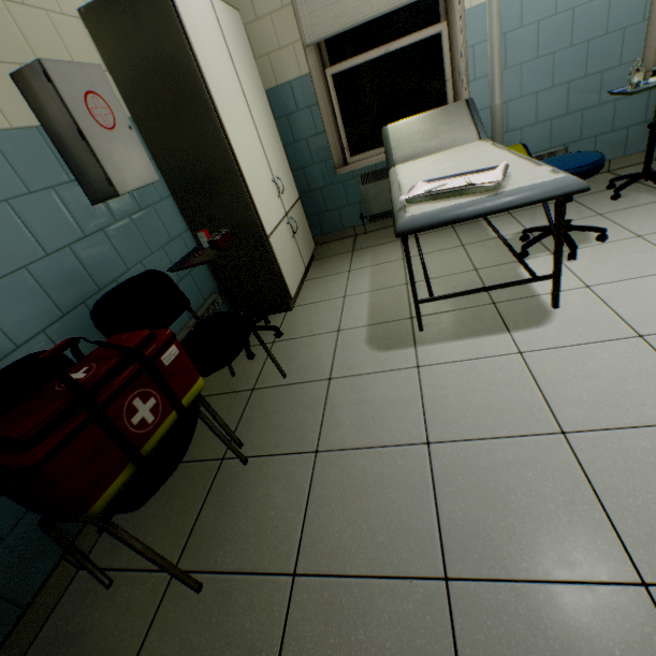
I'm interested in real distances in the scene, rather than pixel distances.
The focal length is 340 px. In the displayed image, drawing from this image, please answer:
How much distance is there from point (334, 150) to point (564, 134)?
217 cm

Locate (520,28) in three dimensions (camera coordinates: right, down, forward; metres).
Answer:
(1.59, -2.48, 2.92)

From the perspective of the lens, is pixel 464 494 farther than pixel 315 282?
No

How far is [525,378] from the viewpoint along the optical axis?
62.5 inches

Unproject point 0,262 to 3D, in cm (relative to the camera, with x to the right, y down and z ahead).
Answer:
(-132, -26, 137)

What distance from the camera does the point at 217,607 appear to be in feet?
3.77

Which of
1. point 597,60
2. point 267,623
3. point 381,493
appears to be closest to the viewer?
point 267,623

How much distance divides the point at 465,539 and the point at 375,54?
3.83 meters

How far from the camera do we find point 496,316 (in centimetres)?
203

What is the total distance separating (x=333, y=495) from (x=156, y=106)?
2.45 metres

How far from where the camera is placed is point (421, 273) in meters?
2.76

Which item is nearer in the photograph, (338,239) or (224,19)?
(224,19)

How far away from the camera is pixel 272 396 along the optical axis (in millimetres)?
2008

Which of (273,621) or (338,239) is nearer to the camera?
(273,621)

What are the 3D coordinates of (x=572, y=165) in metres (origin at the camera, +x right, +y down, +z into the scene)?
(1.45, -0.96, 2.07)

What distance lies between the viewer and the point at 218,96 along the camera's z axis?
2.17m

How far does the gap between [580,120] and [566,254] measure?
1.78 m

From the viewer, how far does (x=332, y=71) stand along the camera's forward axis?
3319 mm

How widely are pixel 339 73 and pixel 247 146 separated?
1.59 metres

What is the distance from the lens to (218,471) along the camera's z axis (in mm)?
1648

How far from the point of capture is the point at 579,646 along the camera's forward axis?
85 centimetres

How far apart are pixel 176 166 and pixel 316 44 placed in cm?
198

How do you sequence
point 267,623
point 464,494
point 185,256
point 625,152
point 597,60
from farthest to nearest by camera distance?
point 625,152, point 597,60, point 185,256, point 464,494, point 267,623
